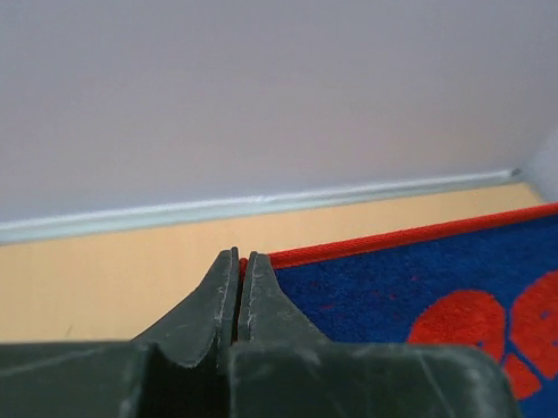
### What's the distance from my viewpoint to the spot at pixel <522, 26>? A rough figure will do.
Looks like 0.66 m.

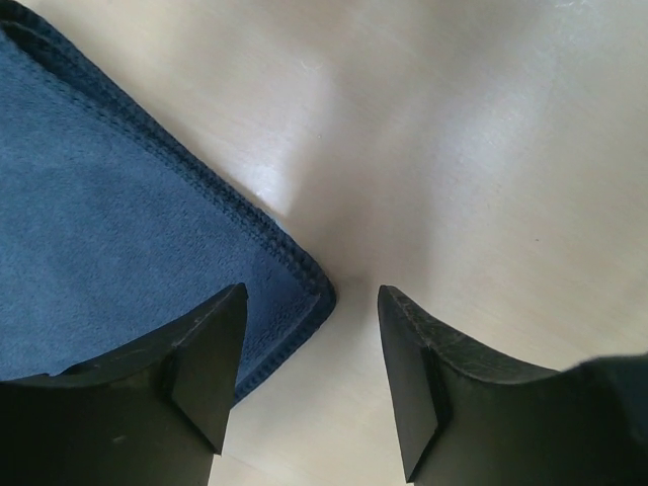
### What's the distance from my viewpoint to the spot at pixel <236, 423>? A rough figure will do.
Looks like 0.20 m.

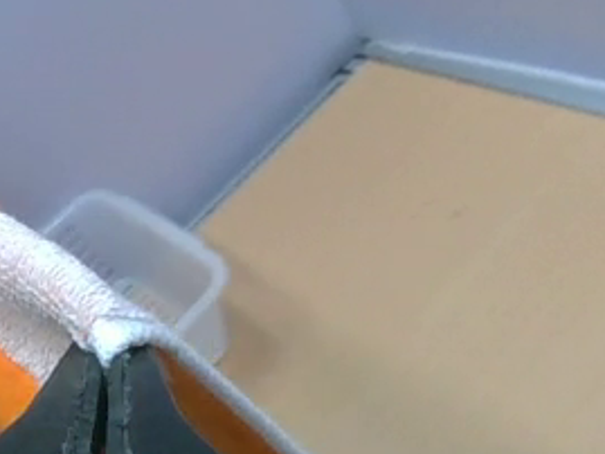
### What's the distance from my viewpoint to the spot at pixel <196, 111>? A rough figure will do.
Looks like 1.06 m.

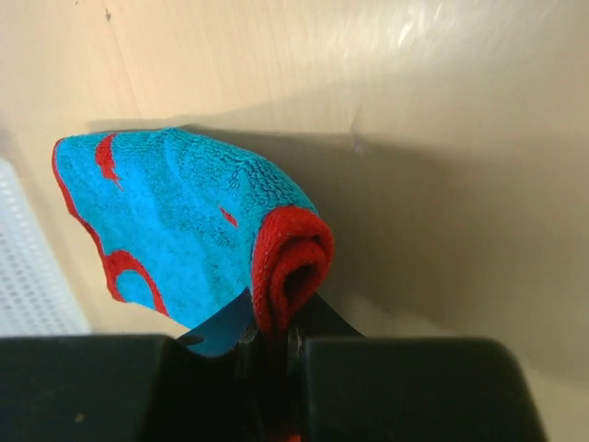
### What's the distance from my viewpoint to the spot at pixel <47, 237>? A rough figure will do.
Looks like 0.47 m.

